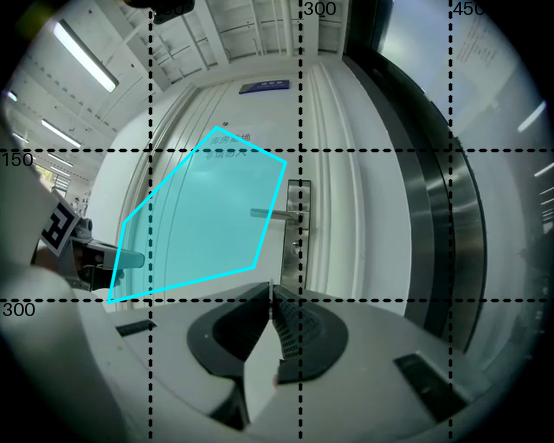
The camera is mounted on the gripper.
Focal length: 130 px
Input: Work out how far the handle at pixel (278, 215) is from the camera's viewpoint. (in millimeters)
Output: 315mm.
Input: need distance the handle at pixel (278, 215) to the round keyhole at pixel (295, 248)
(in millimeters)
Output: 108mm.
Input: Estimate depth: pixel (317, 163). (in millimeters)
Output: 390mm.
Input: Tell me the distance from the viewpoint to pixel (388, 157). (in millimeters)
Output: 353mm.
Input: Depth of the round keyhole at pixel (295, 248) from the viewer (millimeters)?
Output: 349mm.
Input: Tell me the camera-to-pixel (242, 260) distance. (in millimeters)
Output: 367mm.
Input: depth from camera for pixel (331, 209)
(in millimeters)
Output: 333mm.
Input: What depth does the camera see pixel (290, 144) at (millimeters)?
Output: 438mm.
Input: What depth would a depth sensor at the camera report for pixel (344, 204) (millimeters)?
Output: 320mm.
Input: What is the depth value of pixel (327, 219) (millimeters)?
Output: 331mm.
